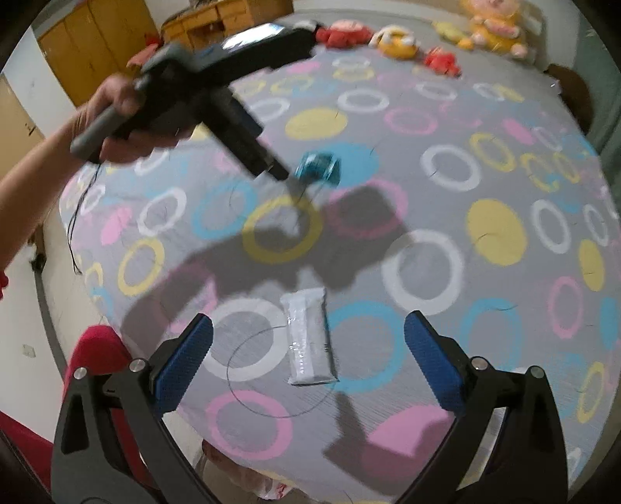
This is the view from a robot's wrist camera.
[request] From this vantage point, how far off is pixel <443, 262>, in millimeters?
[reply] 256 mm
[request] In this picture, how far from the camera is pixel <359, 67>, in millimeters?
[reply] 513 mm
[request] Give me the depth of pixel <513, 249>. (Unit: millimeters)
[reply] 244 mm
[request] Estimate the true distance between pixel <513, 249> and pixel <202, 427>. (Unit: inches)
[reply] 18.5 in
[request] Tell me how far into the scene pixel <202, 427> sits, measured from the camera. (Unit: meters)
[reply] 0.209 m
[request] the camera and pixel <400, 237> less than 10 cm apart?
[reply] no
